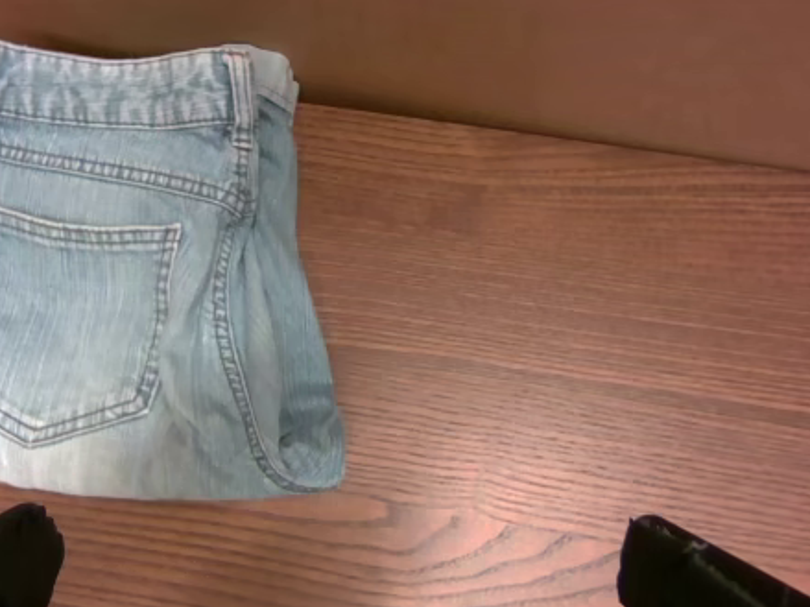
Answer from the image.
Measured sideways from the fingers, the position of the denim at (98, 364) is 0.134 m left.
For the fingertips to be even with the denim at (98, 364), the arm must advance 0.219 m.
